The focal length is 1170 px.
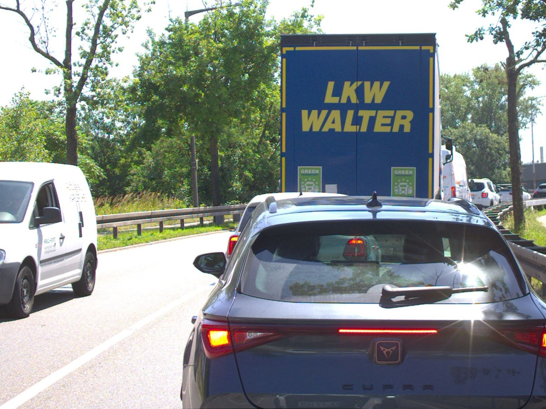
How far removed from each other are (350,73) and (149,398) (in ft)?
38.4

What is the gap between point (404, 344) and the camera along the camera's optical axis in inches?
177

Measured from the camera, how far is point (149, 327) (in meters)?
12.6

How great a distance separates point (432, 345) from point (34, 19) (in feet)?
79.8

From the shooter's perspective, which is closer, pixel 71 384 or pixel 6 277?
pixel 71 384

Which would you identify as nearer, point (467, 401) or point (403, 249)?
point (467, 401)

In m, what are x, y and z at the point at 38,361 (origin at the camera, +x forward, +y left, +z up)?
(10.19, 2.05, -1.36)

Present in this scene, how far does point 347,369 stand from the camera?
4.48 meters

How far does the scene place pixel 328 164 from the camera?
63.8ft

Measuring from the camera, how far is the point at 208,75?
38778mm

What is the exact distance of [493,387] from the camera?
14.6ft

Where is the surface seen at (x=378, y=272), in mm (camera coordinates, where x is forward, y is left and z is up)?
(4832, -438, -279)

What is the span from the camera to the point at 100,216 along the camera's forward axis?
16.0m

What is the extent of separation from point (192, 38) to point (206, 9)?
9.78m

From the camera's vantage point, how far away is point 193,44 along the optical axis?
38.9 m

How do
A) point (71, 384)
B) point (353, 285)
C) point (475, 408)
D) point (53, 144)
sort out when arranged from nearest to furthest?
point (475, 408), point (353, 285), point (71, 384), point (53, 144)

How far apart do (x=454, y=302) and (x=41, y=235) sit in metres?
9.75

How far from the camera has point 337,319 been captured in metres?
4.57

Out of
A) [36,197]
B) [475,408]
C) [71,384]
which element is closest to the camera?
[475,408]

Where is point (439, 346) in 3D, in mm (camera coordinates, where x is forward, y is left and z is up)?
(4467, -634, -540)

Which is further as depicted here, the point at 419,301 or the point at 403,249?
the point at 403,249

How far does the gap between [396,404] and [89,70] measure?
1002 inches

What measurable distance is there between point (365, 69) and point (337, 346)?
15.1 meters
